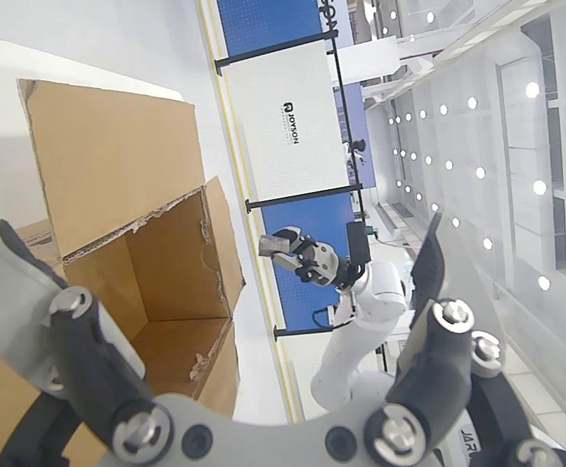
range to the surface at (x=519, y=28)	450 centimetres
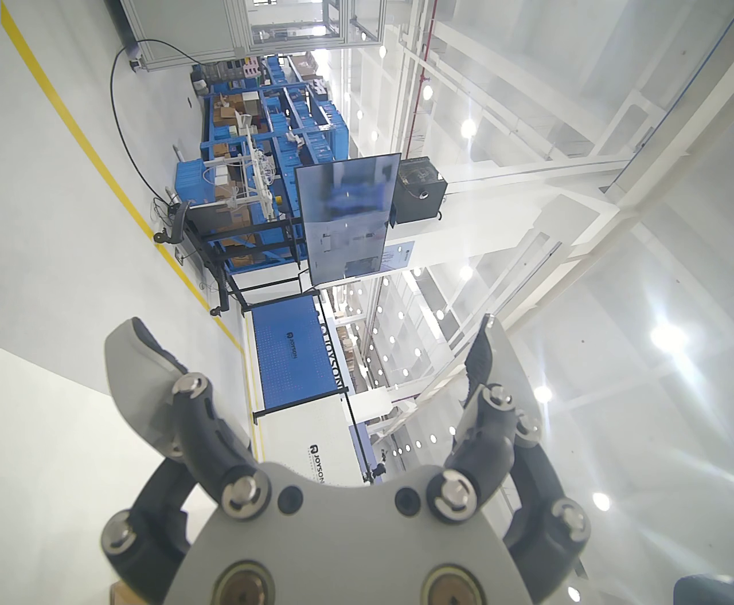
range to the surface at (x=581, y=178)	379 centimetres
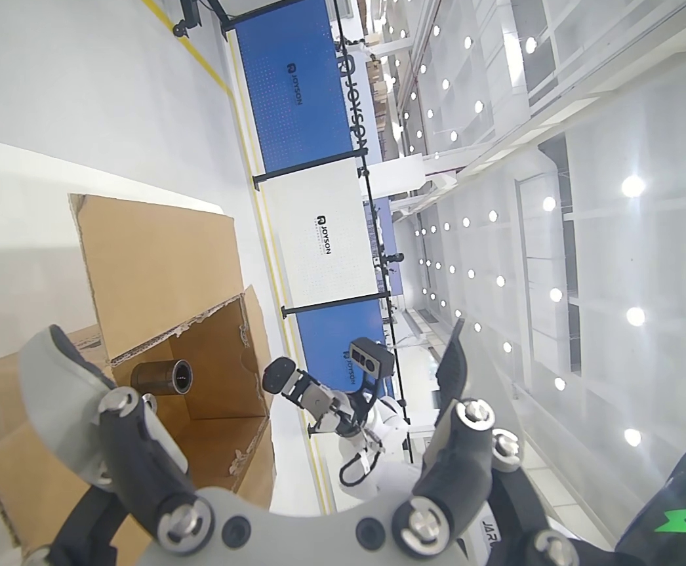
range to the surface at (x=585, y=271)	474 centimetres
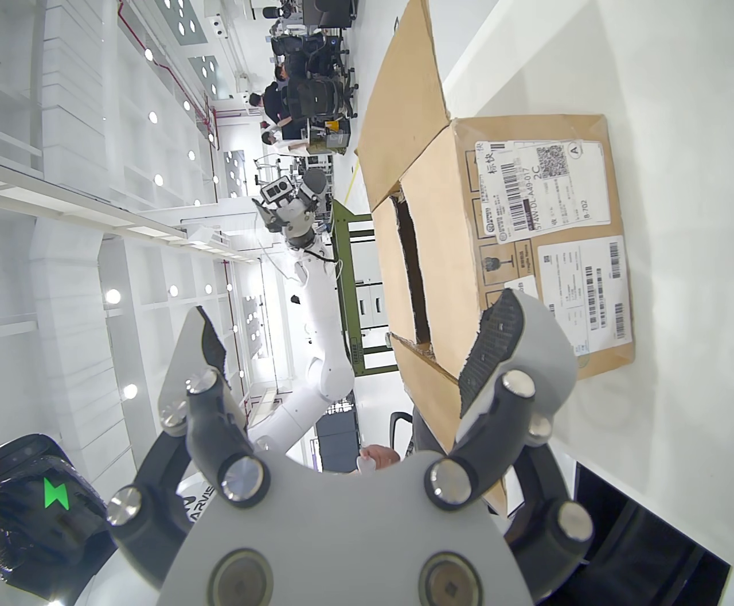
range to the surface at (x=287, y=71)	353 centimetres
